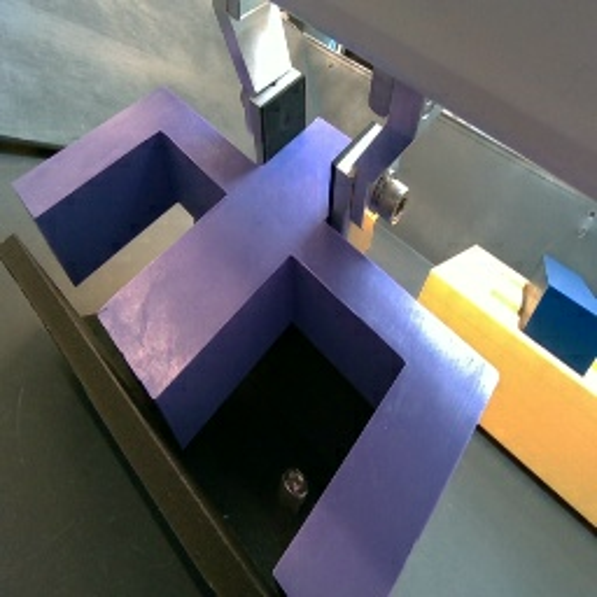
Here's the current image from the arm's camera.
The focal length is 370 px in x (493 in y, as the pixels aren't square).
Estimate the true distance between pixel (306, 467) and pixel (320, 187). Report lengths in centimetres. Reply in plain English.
Estimated: 8.1 centimetres.
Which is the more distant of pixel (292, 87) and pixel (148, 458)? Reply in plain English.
Probably pixel (292, 87).
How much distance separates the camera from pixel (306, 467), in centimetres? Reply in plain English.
14.3 centimetres.
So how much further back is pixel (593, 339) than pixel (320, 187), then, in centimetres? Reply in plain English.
The gap is 7.9 centimetres.
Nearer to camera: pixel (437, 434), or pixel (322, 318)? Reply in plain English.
Pixel (437, 434), I think.
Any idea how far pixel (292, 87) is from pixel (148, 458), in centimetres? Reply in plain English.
About 10.3 centimetres, straight-line.
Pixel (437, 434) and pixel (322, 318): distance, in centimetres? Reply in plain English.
Around 4.4 centimetres, point to point.
